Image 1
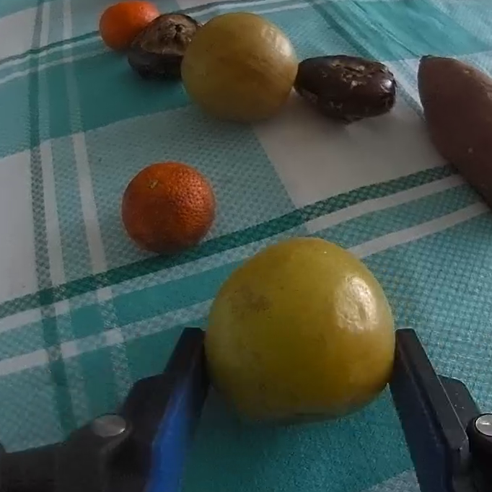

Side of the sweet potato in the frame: right.
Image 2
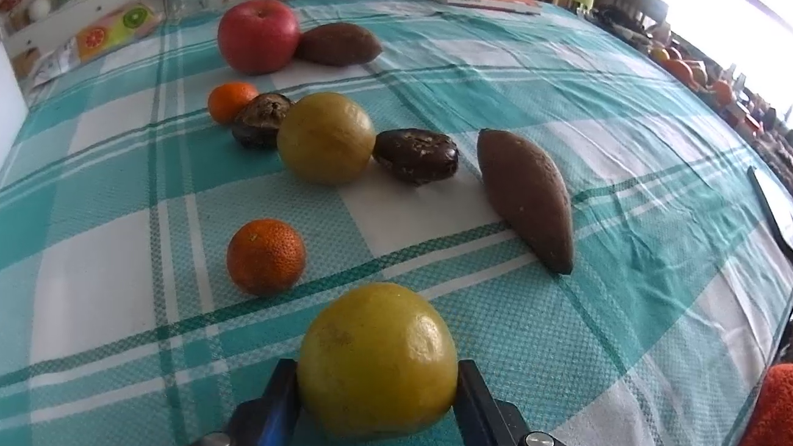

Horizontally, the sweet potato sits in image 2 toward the right.
